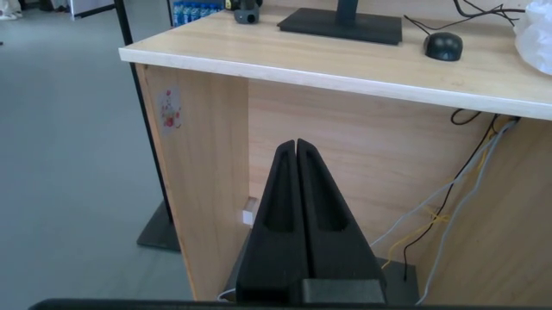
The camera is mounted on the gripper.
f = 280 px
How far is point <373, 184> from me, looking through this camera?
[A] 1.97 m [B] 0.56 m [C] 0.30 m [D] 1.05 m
[D] 1.05 m
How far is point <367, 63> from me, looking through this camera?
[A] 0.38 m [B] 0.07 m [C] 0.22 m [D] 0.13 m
[A] 0.38 m
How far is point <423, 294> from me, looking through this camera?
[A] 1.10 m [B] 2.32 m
[A] 1.10 m
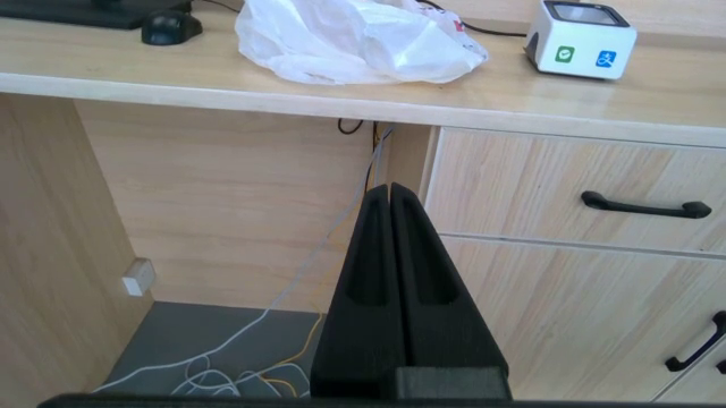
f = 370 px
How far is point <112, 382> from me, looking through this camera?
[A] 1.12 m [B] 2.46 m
[A] 1.12 m
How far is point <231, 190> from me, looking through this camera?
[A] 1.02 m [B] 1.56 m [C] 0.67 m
[A] 1.02 m
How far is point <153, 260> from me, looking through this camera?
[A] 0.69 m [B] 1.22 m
[B] 1.22 m
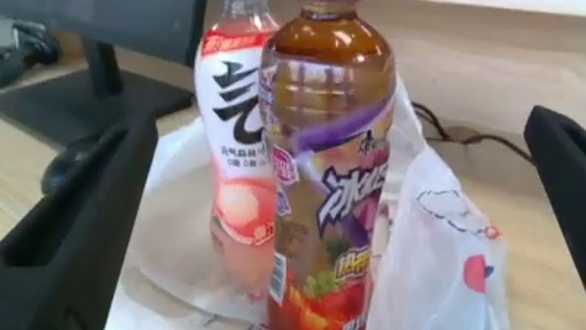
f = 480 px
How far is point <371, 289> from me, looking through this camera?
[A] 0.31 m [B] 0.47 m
[A] 0.31 m
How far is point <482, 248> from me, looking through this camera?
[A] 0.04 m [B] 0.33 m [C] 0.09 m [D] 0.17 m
[B] 0.33 m
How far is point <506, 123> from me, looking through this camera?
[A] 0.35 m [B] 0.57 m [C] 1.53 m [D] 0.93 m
[B] 0.57 m
